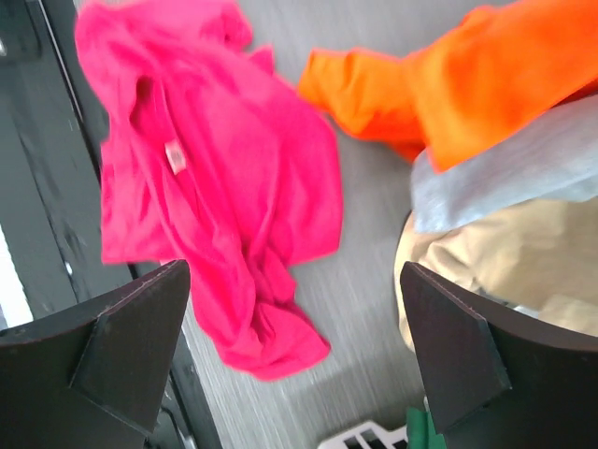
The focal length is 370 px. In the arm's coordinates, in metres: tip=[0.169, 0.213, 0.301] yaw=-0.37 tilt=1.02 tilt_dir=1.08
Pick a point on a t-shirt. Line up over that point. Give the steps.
T-shirt: at (225, 168)
Where the gripper would land: (253, 272)
Gap right in the picture ≈ -0.031 m
Gap up in the picture ≈ 0.111 m
Picture right, in the arm's axes = (cos(yaw), sin(yaw)) = (cos(-0.37), sin(-0.37)) = (0.932, -0.362)
Picture up, in the arm's axes = (-sin(yaw), cos(yaw)) = (0.362, 0.932)
Move = gap right · picture right + gap up · picture up = -0.031 · (0.932, -0.362) + 0.111 · (0.362, 0.932) = (0.011, 0.115) m
New position = tip + move = (0.169, 0.213) + (0.011, 0.115) = (0.180, 0.328) m
Length of the move = √(0.011² + 0.115²) = 0.116 m
Lined up before moving (within 0.02 m)? 0.116 ≥ 0.02, so no
